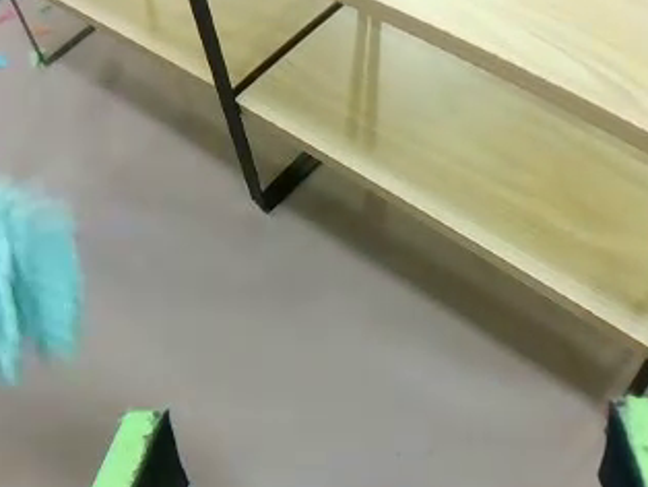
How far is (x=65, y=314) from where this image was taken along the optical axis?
367 mm

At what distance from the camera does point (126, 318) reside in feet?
2.324

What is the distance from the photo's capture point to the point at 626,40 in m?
0.370

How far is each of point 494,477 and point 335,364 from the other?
0.566 feet

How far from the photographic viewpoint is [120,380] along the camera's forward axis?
2.207 feet

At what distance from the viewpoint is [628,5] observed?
1.267ft

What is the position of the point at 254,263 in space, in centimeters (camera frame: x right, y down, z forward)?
(-6.8, 1.9, 72.7)

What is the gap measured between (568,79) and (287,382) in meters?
0.394

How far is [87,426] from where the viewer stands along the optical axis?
0.651 m

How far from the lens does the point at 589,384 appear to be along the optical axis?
61.7cm

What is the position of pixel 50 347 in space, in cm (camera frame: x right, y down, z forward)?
(-14.3, 5.4, 36.9)

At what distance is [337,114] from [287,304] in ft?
0.630

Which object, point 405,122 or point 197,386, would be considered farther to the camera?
point 197,386

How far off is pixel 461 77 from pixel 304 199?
222 millimetres

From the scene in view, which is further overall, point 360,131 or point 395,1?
point 360,131

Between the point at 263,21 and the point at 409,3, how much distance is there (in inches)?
12.11

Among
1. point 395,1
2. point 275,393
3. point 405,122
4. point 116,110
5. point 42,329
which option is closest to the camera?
point 42,329

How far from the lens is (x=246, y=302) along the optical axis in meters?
0.704

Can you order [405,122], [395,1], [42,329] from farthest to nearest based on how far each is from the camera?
[405,122]
[395,1]
[42,329]

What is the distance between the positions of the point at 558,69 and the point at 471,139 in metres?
0.216

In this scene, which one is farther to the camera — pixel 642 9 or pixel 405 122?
pixel 405 122

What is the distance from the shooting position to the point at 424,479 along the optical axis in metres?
0.592

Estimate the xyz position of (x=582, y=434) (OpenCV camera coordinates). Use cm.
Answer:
(21.9, 16.3, 59.4)
